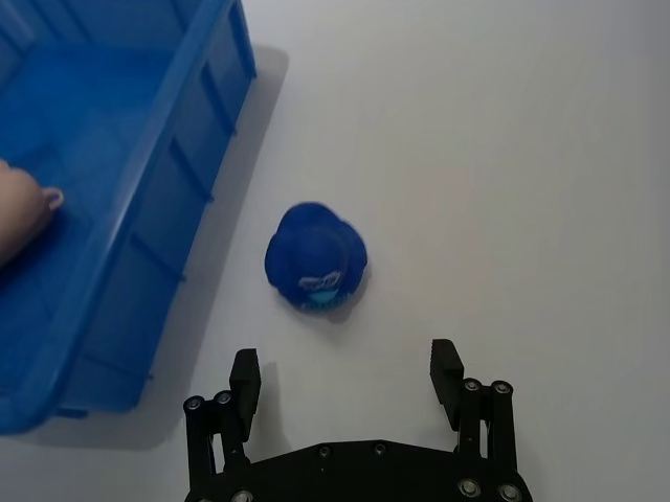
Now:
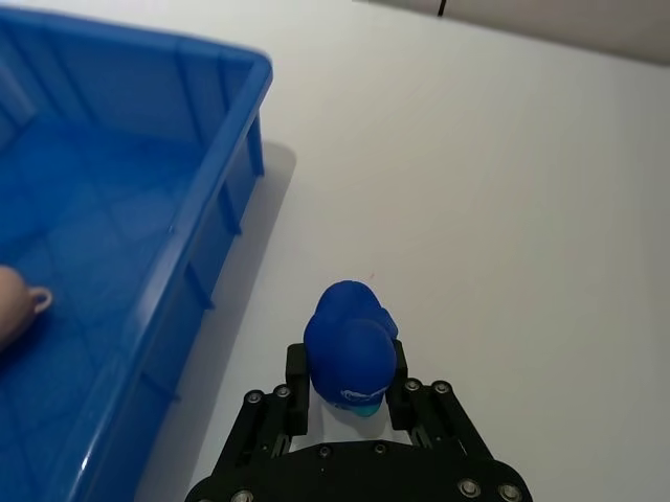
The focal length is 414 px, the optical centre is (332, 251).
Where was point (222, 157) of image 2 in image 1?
[199, 40]
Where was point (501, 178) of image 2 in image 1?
[503, 62]
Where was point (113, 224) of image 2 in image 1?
[116, 134]
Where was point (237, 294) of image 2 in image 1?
[234, 189]
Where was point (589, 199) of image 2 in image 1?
[599, 76]
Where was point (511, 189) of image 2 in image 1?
[512, 73]
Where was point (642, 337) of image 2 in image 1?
[647, 207]
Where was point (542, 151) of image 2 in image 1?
[549, 31]
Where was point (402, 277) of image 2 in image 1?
[396, 164]
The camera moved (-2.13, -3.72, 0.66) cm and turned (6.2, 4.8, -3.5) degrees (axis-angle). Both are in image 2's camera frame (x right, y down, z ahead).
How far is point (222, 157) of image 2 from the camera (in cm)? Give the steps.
Match in image 1: (199, 40)
Lens distortion: small
With the camera's turn undone = (199, 40) rotated by (-6.2, -4.8, 3.5) degrees = (179, 80)
Shift in y = 80 - 157 = -77 px
Pixels from centre = 80 - 251 = -171 px
Depth = (focal length · move down - pixels from centre · move ahead) / shift = (414 · (-3.72) - (-171) · 0.66) / (-77) = (-1540.08 - (-112.86)) / (-77) = -1427.22 / (-77) = 18.5 cm
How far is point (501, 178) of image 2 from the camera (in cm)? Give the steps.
Match in image 1: (503, 62)
Lens distortion: small
With the camera's turn undone = (503, 62) rotated by (-6.2, -4.8, 3.5) degrees = (467, 127)
Shift in y = 127 - 178 = -51 px
Pixels from centre = 127 - 251 = -124 px
Depth = (focal length · move down - pixels from centre · move ahead) / shift = (414 · (-3.72) - (-124) · 0.66) / (-51) = (-1540.08 - (-81.84)) / (-51) = -1458.24 / (-51) = 28.6 cm
